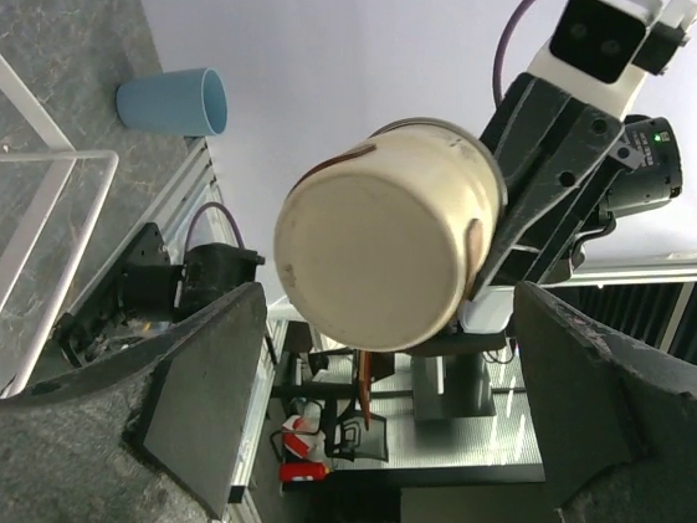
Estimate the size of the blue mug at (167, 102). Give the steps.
Actual span: about 11.9 cm
Opposite edges: (116, 102), (225, 102)
Span in the image = 225 - 116 = 109 px
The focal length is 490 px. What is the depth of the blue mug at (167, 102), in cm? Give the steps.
Depth = focal length * actual span / span in the image = 490 * 11.9 / 109 = 53.5 cm
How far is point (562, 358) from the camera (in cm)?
10.3
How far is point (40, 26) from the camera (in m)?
0.43
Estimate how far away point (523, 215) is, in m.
0.23
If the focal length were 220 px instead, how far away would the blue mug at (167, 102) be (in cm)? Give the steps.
Depth = focal length * actual span / span in the image = 220 * 11.9 / 109 = 24.0 cm
